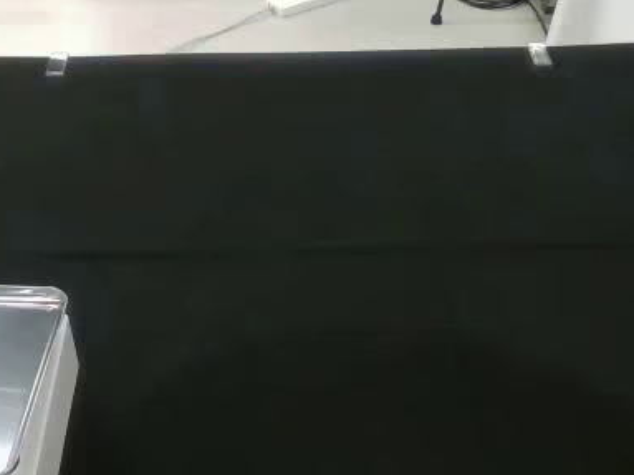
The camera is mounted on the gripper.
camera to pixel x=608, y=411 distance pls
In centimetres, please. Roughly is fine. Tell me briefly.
The range from the camera to pixel x=608, y=411 is 69 cm.
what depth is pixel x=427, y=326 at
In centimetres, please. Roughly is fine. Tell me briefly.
The camera sees pixel x=427, y=326 at a depth of 75 cm.
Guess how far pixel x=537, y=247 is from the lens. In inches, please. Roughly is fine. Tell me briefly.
The z-distance from the camera to pixel x=537, y=247 is 33 in.
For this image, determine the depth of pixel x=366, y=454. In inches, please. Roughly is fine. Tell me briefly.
Measured from the camera, pixel x=366, y=454 is 25 in away.
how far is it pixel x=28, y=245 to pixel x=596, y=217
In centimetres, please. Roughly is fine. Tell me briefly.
In the real scene, pixel x=28, y=245 and pixel x=596, y=217 are separated by 47 cm, point to point.
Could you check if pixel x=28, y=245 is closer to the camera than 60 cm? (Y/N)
N.
